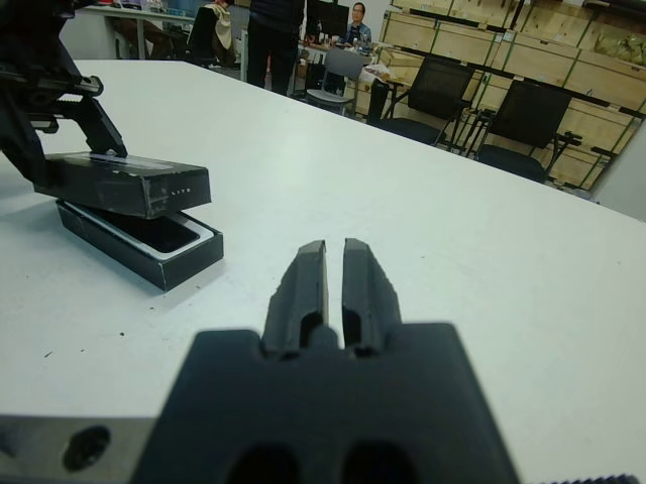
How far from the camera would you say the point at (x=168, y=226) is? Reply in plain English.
The depth at the point at (x=168, y=226) is 0.205 meters.
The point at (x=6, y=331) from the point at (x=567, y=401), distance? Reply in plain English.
distance from the point at (x=6, y=331) to the point at (x=567, y=401) is roughly 0.314 meters
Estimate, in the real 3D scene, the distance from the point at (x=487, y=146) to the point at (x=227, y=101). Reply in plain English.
The vector from the point at (x=487, y=146) to the point at (x=227, y=101) has a length of 2.163 meters.
